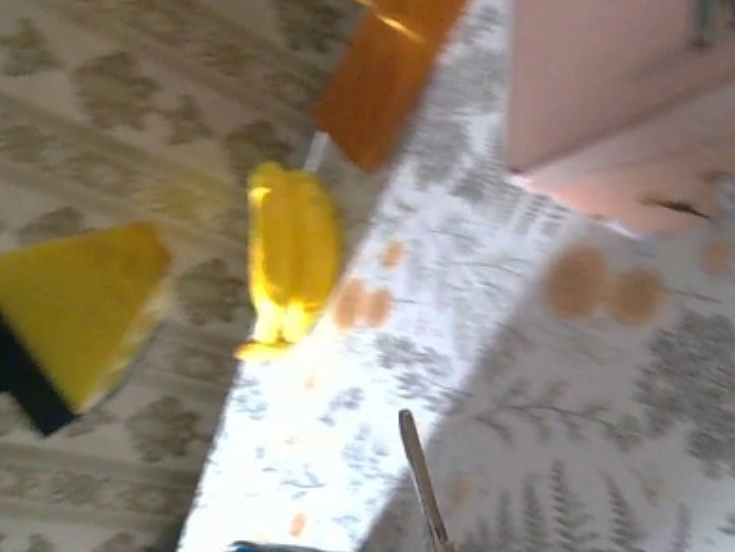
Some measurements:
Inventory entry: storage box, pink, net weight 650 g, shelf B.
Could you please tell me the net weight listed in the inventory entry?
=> 650 g
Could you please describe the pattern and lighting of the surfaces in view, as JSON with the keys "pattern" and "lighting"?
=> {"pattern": "plant and floral prints", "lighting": "a bright strip of light with shaded areas beside it"}
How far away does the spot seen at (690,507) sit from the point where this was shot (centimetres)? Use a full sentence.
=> The distance between the camera and the spot seen at (690,507) comes out to 28.4 centimetres.
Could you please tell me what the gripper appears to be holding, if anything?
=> Nothing that can be seen
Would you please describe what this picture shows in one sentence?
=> A slightly blurry, tilted view shows a shiny yellow object, an orange-brown object, a pink box-like object and a thin metal piece over patterned surfaces, with a yellow and black shape at the left edge.
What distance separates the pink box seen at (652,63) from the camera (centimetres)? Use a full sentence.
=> The distance from the camera to the pink box seen at (652,63) is 26.4 centimetres.
